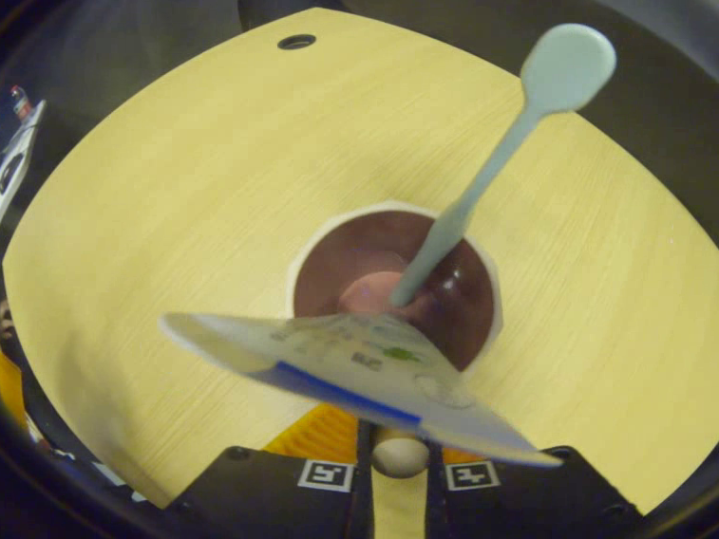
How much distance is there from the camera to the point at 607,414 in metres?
0.177

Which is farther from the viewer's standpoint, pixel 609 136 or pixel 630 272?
pixel 609 136

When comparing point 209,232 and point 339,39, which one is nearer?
point 209,232

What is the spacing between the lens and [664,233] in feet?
0.710

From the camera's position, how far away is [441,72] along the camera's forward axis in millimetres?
282

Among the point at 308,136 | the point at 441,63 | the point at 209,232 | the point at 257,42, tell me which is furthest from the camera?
the point at 257,42

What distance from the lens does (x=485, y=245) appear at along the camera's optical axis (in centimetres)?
22.5

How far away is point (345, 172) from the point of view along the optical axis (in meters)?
0.246

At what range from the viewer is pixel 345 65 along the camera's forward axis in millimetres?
289

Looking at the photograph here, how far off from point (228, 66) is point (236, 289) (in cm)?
34.9

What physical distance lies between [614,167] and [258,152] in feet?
1.282

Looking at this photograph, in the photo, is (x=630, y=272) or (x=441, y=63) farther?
(x=441, y=63)

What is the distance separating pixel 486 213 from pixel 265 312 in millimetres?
196

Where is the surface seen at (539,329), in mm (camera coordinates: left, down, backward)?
(-139, 57, -205)

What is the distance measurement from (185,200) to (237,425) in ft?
0.725

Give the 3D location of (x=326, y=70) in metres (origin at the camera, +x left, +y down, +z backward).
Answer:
(0.049, -0.262, -0.287)

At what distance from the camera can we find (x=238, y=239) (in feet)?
0.764

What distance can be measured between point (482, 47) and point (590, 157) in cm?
21.3

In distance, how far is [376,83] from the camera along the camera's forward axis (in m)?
0.277

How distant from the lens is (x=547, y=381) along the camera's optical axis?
19.4 cm

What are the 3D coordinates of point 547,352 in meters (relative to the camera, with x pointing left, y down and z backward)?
(-0.145, 0.078, -0.200)

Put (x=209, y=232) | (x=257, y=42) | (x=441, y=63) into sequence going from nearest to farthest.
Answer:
(x=209, y=232), (x=441, y=63), (x=257, y=42)

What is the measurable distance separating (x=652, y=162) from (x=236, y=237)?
0.460 metres
